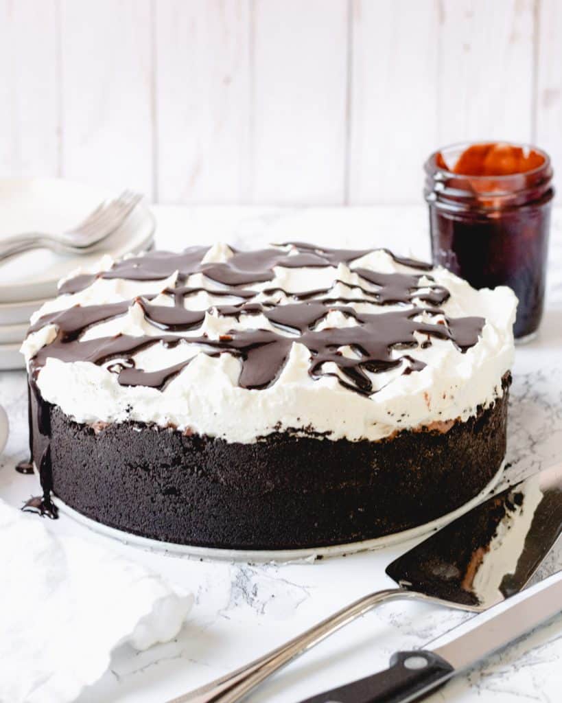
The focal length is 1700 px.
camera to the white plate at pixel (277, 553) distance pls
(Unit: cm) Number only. 79.3
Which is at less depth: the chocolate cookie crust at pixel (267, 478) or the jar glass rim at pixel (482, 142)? chocolate cookie crust
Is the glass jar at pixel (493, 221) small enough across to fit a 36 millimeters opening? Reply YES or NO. NO
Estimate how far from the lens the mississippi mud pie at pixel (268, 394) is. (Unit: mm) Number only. 764
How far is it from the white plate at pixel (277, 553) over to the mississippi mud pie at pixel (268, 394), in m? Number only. 0.080
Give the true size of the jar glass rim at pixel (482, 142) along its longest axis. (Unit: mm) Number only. 73
